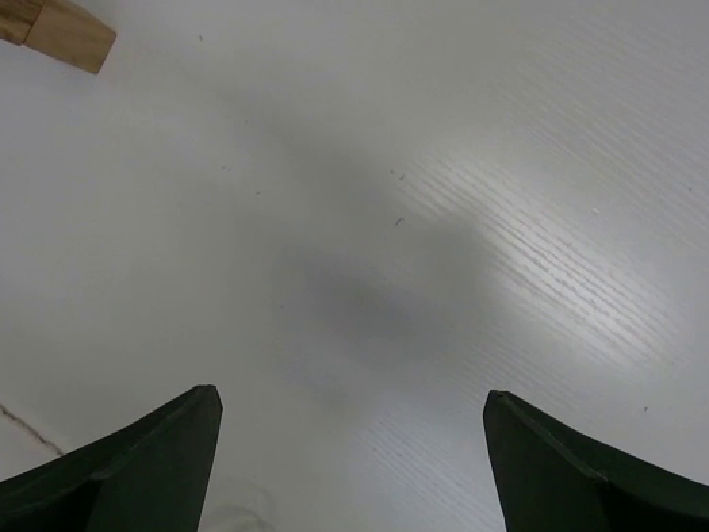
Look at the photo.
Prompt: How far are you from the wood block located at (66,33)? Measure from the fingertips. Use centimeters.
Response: roughly 29.5 cm

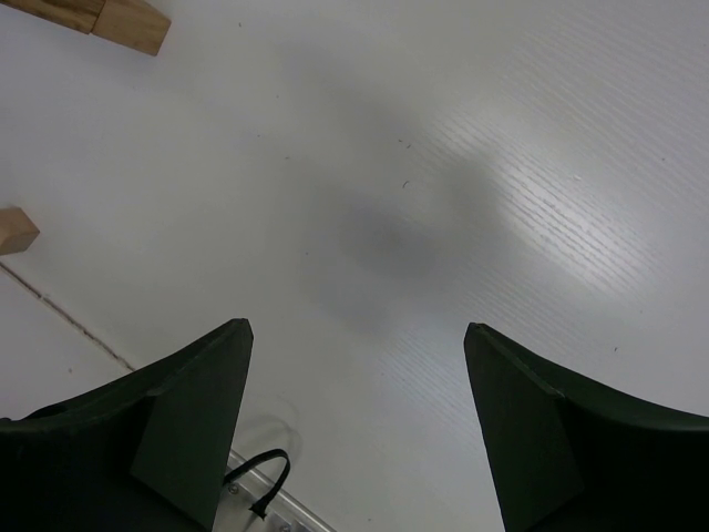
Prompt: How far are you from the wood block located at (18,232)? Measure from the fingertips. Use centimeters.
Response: roughly 38.3 cm

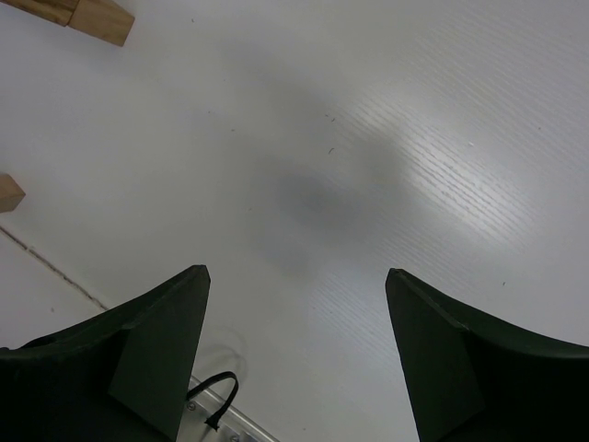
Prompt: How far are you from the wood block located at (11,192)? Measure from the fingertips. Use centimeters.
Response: roughly 38.9 cm

